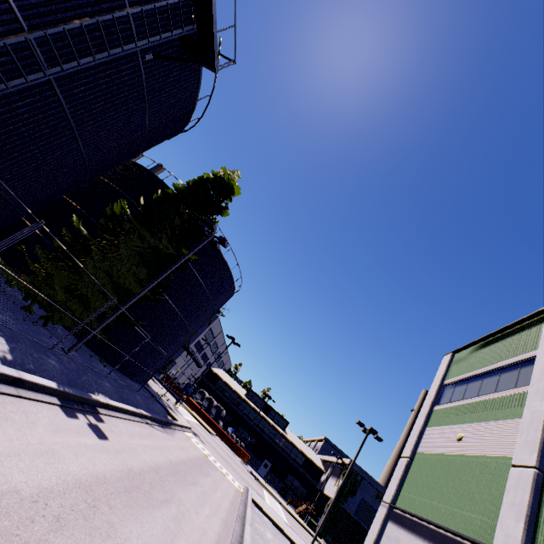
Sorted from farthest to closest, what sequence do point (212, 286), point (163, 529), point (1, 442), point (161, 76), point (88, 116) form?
point (212, 286) → point (161, 76) → point (88, 116) → point (163, 529) → point (1, 442)

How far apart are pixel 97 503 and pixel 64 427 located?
2.58 meters

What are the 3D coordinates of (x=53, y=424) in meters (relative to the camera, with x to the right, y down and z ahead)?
(-5.65, 3.96, 7.05)

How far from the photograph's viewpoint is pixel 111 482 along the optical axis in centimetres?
697

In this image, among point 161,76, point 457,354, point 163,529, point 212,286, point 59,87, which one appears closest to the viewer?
point 163,529

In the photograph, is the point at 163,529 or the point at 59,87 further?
the point at 59,87

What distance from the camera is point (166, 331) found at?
22.8 meters

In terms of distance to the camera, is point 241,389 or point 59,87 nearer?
point 59,87

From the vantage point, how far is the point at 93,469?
6762 millimetres

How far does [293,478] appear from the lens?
49.4 m

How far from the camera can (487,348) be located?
15.1m

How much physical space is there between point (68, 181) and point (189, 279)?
39.6ft

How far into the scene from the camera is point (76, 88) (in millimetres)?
8898

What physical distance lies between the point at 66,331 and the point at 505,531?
2261 cm

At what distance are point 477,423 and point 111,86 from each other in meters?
20.1

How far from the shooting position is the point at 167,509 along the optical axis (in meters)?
8.20

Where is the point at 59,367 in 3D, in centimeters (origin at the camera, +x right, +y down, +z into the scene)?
(-837, 376, 1069)

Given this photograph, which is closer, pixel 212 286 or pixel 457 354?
pixel 457 354

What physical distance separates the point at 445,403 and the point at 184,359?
158 ft

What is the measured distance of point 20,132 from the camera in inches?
336

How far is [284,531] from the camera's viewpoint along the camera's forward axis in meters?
19.8

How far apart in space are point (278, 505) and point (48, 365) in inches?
1426

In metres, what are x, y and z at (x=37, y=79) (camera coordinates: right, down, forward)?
(-6.61, -5.43, 7.67)
